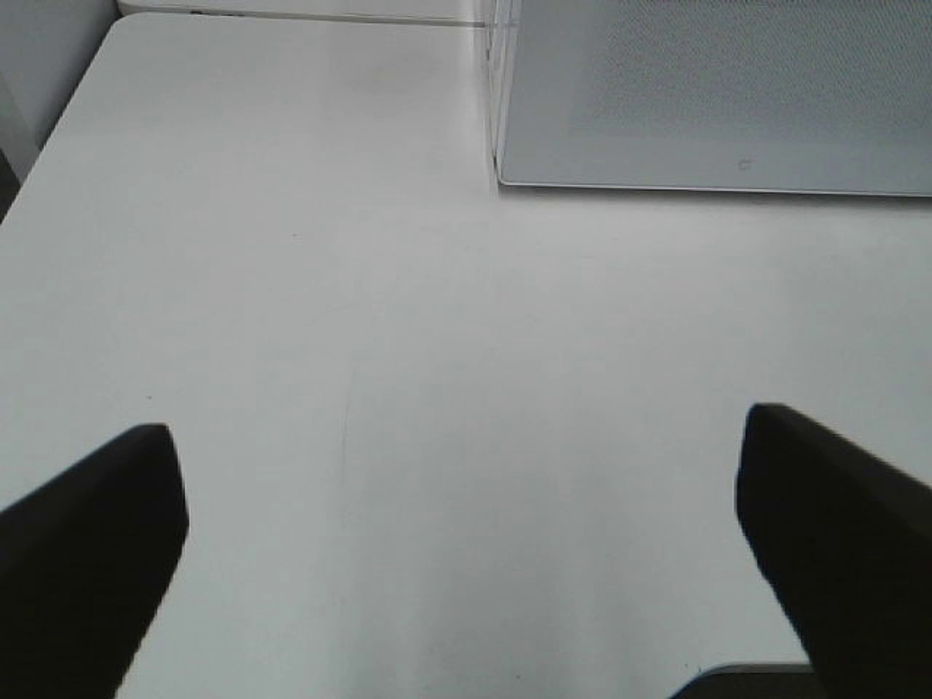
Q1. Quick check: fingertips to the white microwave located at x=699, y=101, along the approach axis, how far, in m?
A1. 0.385 m

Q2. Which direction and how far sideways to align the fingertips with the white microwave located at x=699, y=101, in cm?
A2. 15.9 cm right

